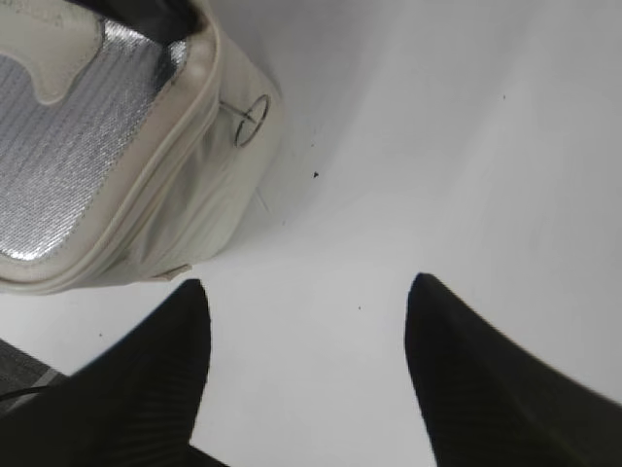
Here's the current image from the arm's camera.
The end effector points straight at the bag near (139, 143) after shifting 0.059 meters to the left and 0.026 meters up.
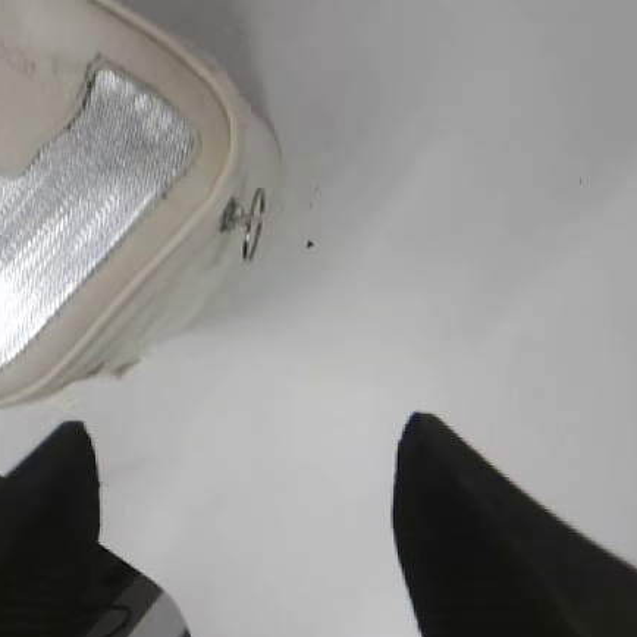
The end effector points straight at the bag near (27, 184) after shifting 0.066 meters to the left and 0.021 meters up.
